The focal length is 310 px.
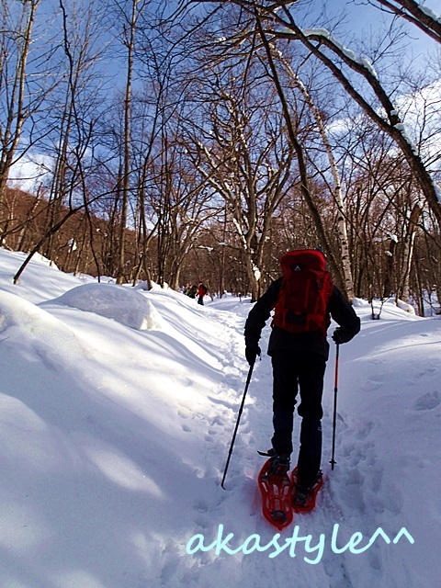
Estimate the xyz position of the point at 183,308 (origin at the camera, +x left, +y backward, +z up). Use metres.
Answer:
(1.13, -9.41, -0.43)

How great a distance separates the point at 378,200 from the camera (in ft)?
59.4

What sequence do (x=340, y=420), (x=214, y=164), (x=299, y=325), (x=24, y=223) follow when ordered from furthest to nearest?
(x=214, y=164), (x=24, y=223), (x=340, y=420), (x=299, y=325)

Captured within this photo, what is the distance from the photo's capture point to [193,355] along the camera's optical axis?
5.16 metres

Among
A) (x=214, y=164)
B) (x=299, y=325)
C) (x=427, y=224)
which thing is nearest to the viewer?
(x=299, y=325)

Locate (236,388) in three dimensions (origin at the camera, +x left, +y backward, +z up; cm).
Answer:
(-24, -465, -142)

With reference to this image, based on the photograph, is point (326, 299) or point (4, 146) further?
point (4, 146)

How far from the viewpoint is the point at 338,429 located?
10.6 ft

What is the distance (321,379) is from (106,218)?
2652cm

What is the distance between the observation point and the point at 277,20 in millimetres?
5078

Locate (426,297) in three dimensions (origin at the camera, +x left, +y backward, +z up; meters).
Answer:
(-35.41, -53.03, -0.55)

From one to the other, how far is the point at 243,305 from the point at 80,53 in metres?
13.2

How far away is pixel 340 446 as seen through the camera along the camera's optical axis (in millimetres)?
2922

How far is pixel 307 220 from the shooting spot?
78.4 ft

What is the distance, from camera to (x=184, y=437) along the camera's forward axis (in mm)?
2822

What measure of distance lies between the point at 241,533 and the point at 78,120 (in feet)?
16.0

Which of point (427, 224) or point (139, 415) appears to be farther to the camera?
point (427, 224)

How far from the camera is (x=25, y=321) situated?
8.51 ft

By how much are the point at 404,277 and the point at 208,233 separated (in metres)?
13.8

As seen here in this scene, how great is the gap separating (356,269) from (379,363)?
17372 mm

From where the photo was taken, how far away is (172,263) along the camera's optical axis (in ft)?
65.3

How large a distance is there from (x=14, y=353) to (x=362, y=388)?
3504 mm

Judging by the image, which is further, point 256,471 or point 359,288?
point 359,288
